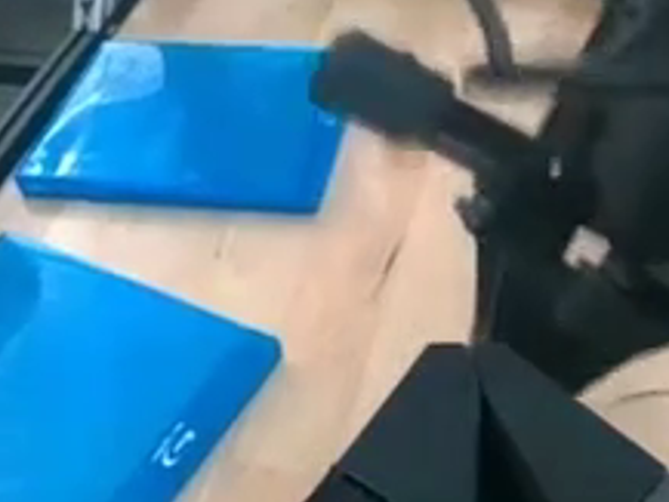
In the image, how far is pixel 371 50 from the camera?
0.796 feet

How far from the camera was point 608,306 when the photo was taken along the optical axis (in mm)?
259

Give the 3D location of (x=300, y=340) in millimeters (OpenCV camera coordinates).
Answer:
(-15, 40, 457)

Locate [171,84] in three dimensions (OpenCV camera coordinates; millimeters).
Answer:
(-97, -100, 602)

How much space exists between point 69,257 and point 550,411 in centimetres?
44.5

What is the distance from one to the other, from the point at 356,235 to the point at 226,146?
101 millimetres

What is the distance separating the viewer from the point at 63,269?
0.500m

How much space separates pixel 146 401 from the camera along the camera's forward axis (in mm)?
431

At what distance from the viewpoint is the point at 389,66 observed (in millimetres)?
245

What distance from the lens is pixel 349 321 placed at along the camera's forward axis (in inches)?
18.14

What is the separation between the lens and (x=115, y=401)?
434mm

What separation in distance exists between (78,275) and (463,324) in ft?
0.623

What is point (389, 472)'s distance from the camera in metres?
0.074

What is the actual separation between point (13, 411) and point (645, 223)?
30.1cm

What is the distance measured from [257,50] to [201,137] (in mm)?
84

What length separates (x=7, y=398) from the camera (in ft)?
1.454

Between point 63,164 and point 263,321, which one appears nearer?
point 263,321

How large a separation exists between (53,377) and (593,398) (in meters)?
0.235

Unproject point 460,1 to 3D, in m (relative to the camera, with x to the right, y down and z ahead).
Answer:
(0.083, -0.162, 0.642)
